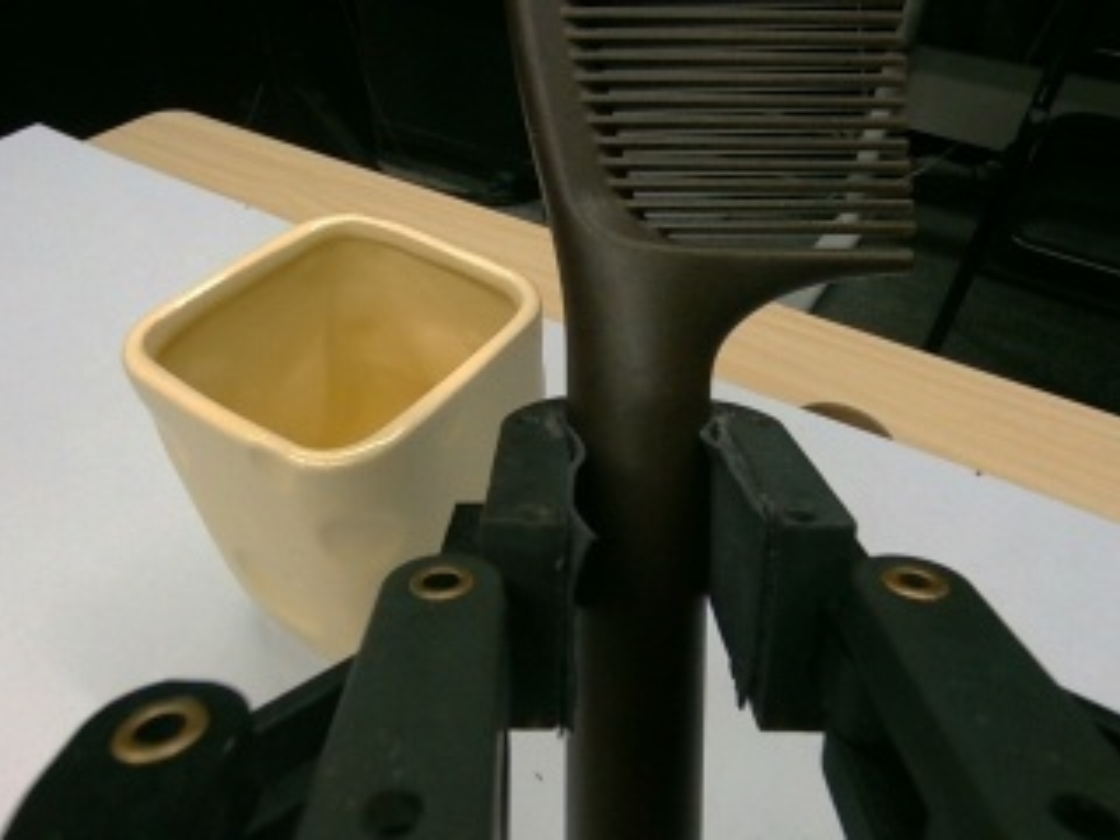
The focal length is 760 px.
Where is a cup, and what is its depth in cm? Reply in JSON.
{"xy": [334, 372], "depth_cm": 24.5}
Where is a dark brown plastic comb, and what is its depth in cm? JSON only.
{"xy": [715, 110], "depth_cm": 7.6}
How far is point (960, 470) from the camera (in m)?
0.29
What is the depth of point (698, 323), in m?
0.08
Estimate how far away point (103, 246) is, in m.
0.40
